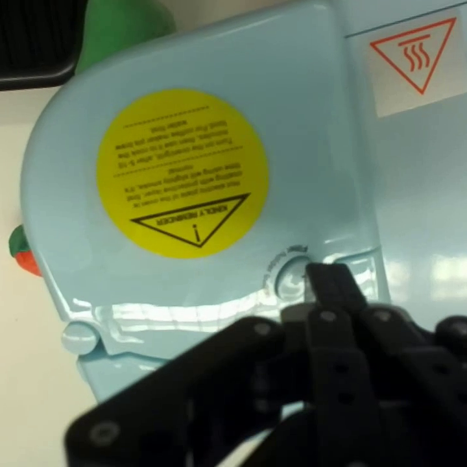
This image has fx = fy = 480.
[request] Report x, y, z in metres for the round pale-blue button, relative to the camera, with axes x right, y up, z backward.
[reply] (0.022, -0.019, -0.194)
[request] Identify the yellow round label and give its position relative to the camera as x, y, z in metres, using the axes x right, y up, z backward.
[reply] (-0.020, 0.024, -0.179)
